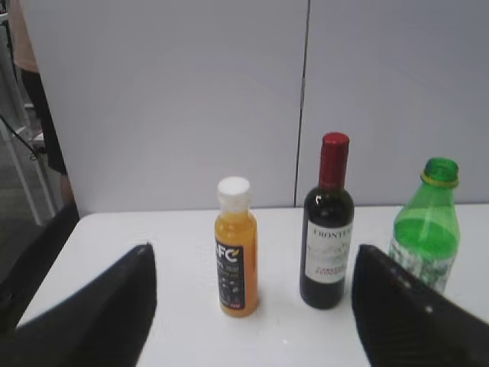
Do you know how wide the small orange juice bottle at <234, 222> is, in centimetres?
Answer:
4.6 cm wide.
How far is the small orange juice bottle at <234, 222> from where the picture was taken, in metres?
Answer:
Roughly 0.409 m.
